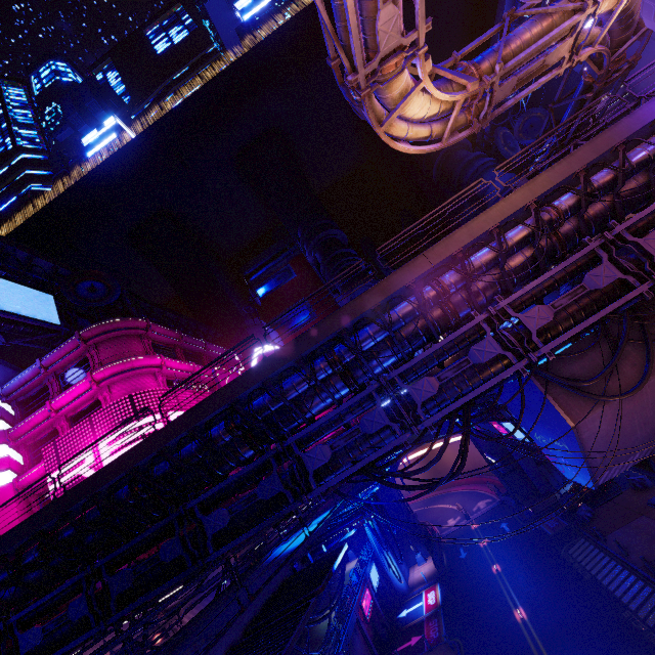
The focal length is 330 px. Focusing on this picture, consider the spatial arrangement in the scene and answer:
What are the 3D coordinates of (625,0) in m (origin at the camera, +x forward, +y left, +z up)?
(13.38, -12.19, 13.36)

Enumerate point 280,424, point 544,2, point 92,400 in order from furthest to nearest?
point 544,2
point 92,400
point 280,424

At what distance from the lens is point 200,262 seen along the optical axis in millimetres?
63250

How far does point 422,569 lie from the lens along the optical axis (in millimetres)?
38406

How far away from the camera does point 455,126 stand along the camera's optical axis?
49.2 ft

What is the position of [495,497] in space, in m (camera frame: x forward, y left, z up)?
(46.50, -23.90, -24.19)

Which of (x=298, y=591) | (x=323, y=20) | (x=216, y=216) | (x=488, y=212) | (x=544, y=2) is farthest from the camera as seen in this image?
(x=216, y=216)

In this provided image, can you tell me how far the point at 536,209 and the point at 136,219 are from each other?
214 ft

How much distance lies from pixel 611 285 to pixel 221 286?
201 feet

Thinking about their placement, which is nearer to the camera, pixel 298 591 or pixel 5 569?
pixel 298 591

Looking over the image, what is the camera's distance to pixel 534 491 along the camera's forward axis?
39656 mm

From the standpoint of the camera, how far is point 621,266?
1234 cm

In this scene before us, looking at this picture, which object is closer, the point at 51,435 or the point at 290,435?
the point at 290,435

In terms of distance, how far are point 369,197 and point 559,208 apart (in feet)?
219

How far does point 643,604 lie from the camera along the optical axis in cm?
1839

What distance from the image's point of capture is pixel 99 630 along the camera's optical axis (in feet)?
44.5

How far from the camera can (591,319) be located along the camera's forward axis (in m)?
11.7

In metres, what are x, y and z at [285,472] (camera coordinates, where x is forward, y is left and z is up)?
(13.19, 1.71, -5.83)

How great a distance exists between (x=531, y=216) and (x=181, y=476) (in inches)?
710

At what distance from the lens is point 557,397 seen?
14352 millimetres

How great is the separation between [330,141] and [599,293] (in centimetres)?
6635

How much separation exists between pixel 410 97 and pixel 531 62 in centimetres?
777

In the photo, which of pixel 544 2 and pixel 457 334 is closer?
pixel 457 334
